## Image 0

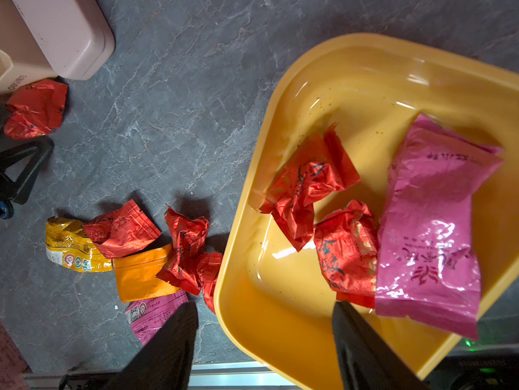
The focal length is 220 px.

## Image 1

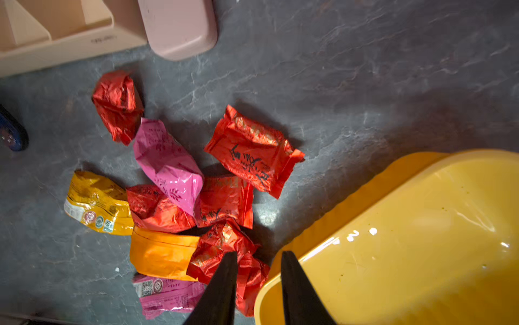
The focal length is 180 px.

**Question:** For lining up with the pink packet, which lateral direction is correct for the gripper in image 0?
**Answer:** right

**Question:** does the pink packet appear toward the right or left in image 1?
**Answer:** left

